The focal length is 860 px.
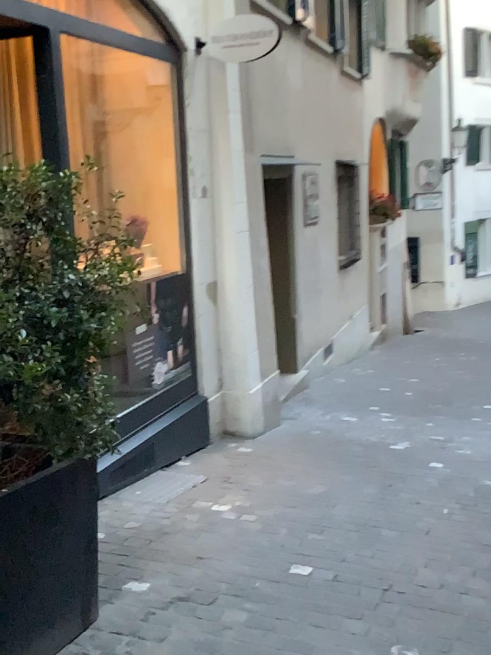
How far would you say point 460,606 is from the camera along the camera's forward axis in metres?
3.27

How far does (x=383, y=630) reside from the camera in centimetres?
303

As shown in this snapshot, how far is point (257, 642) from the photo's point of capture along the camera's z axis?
9.51 ft

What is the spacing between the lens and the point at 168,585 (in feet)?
11.0

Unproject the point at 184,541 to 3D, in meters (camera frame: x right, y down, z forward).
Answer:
(-0.27, 0.96, 3.85)

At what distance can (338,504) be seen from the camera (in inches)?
176

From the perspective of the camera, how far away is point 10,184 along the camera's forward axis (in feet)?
8.64

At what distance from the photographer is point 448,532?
410 centimetres

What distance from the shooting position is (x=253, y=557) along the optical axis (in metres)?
3.68

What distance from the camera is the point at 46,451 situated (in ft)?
8.63

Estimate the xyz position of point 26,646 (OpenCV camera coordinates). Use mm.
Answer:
(-678, 988, 2654)
